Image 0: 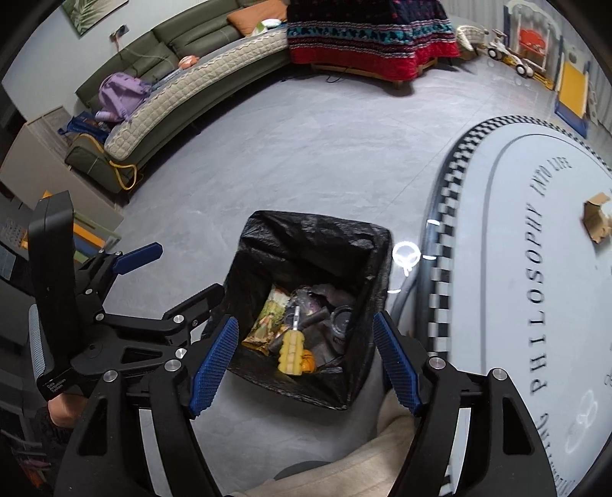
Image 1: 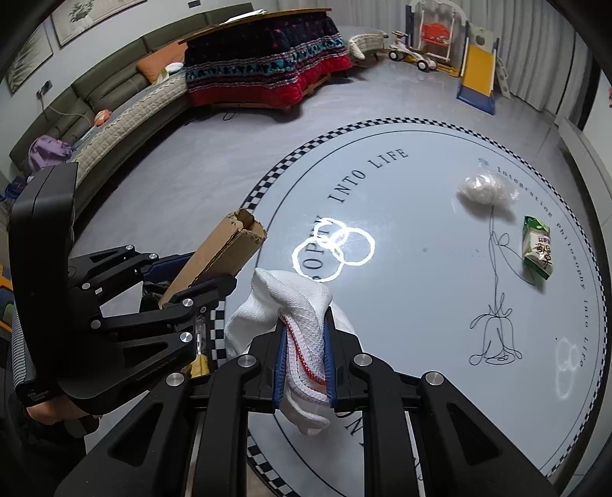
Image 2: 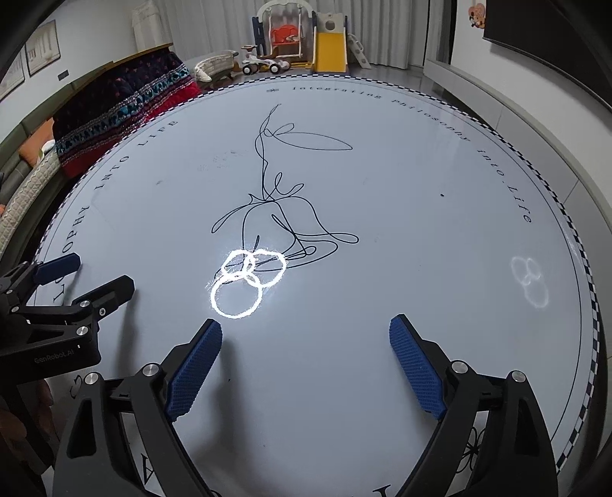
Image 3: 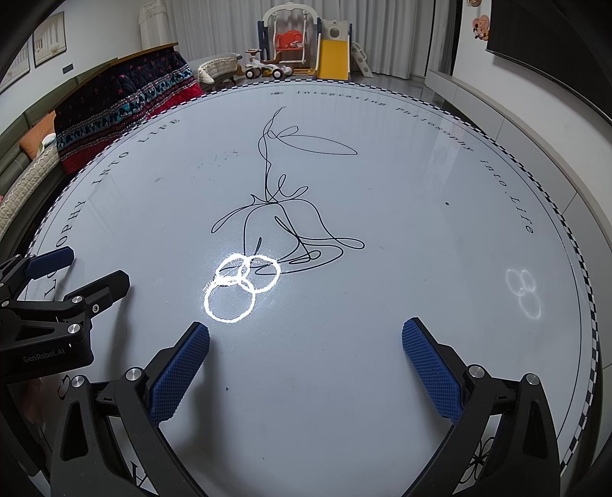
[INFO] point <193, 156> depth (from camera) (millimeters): 223
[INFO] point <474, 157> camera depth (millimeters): 232
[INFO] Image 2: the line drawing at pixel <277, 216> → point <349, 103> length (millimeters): 261
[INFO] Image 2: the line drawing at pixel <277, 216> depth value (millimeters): 167
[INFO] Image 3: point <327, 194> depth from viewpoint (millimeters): 177
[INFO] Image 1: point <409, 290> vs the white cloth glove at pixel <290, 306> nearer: white cloth glove at pixel <290, 306>
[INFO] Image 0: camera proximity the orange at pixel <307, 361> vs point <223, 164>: orange at pixel <307, 361>
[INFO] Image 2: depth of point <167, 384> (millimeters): 61
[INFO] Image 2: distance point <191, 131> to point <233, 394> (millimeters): 334
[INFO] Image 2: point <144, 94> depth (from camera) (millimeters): 905
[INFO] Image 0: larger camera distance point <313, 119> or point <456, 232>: point <313, 119>
